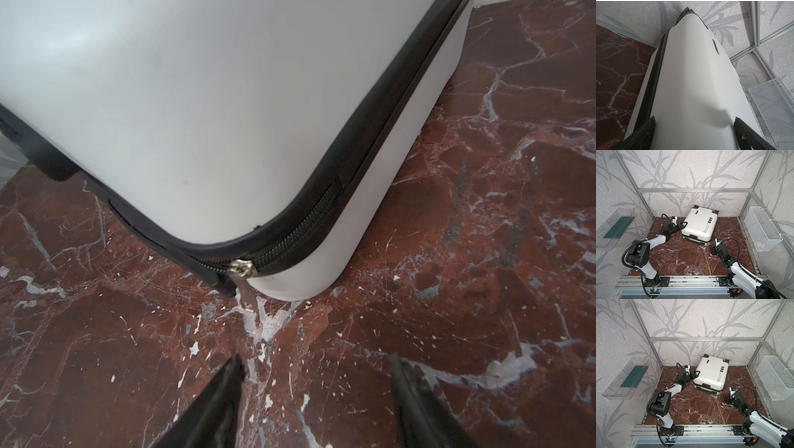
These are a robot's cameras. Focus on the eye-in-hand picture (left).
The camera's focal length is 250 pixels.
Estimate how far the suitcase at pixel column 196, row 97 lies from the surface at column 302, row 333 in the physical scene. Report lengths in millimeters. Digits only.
178
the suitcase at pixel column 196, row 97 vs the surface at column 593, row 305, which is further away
surface at column 593, row 305
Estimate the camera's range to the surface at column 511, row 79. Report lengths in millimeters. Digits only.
266
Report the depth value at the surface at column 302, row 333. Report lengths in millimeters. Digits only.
205
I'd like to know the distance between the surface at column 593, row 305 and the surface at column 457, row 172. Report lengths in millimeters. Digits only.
130
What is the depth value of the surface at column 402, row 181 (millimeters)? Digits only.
245
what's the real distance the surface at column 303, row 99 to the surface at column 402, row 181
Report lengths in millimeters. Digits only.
180
